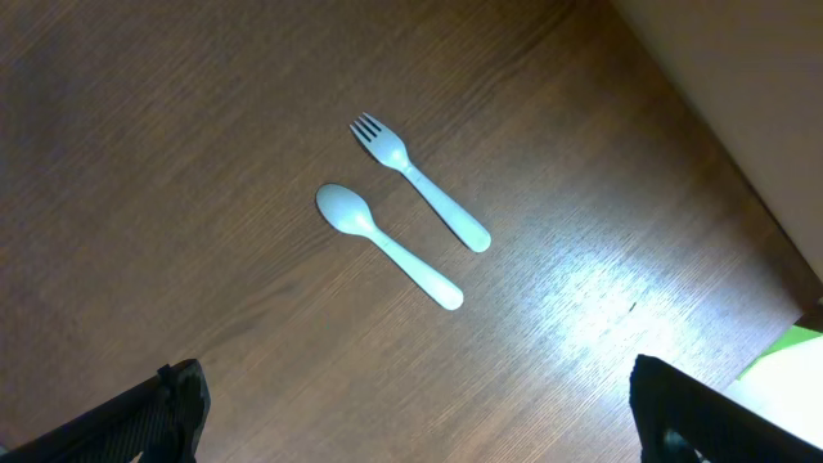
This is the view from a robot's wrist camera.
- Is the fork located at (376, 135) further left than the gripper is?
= Yes.
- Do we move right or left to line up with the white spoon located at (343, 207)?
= left
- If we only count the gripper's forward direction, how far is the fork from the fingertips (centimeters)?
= 28.2
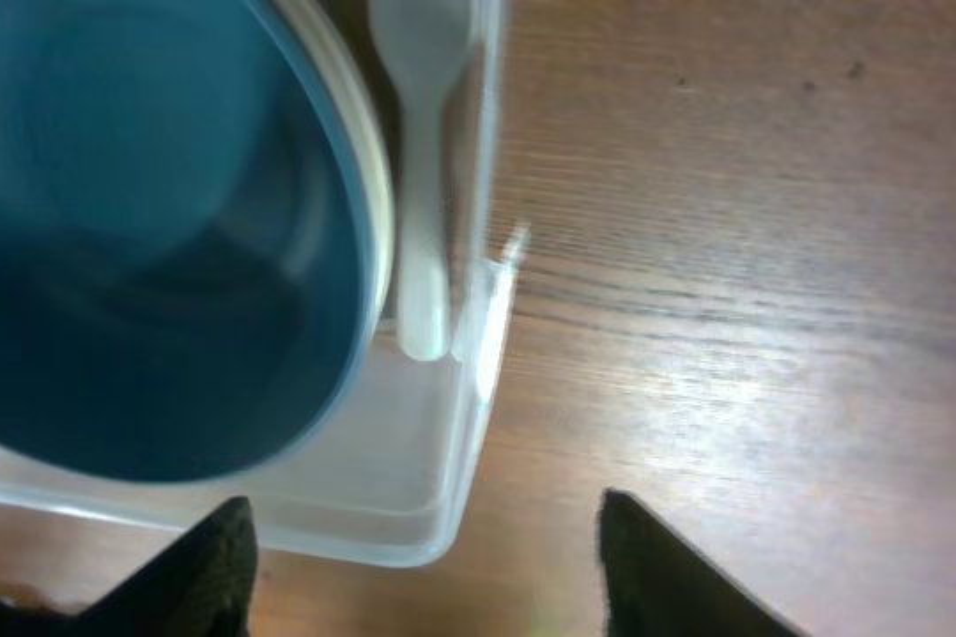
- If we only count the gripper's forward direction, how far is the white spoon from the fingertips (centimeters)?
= 12.0
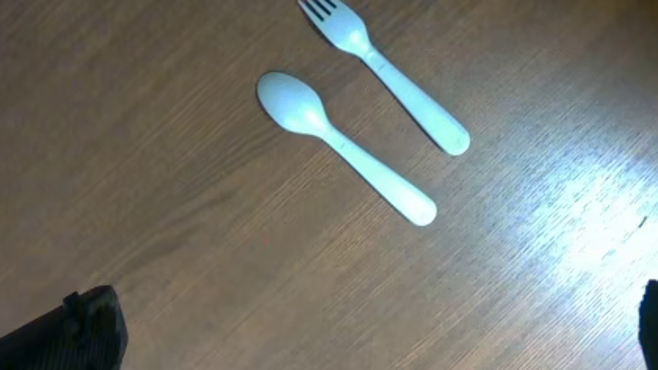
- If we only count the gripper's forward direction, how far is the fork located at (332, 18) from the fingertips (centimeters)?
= 27.9
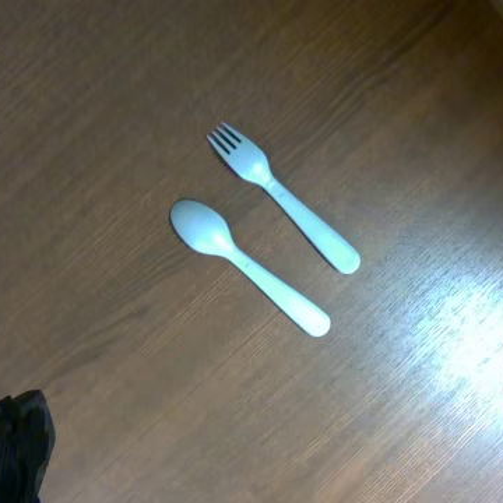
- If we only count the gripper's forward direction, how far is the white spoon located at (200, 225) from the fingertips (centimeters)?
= 25.7
